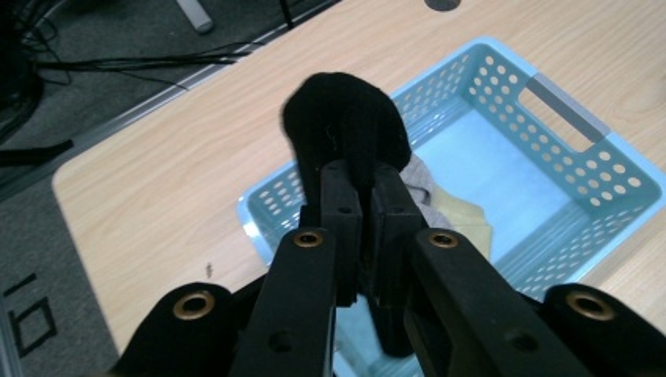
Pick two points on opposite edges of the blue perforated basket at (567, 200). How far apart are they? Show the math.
Real span ~ 21.2 cm
Edge pixels: (443, 60), (607, 254)
Span in the image = sqrt((607 - 443)**2 + (254 - 60)**2) = 254 px
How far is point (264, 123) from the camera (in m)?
0.411
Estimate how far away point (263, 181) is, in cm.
29.3
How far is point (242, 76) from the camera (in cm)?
43.9
